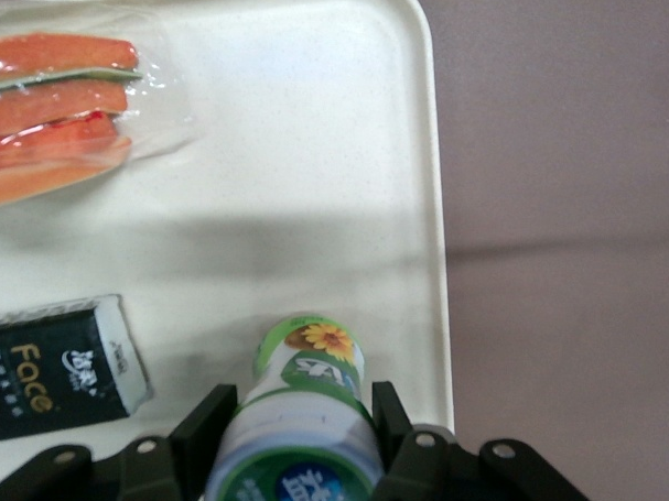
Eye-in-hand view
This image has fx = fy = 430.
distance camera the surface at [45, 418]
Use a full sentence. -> The distance from the camera to the surface at [45, 418] is 184 mm.
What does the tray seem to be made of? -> Hard plastic
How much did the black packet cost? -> The photo doesn't show its price, so I can't tell.
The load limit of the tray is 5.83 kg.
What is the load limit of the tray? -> 5.83 kg
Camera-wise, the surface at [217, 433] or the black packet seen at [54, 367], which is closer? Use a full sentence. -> Between the surface at [217, 433] and the black packet seen at [54, 367], the lens is nearest to the surface at [217, 433].
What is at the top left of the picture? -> Orange-red sticks in clear plastic wrap
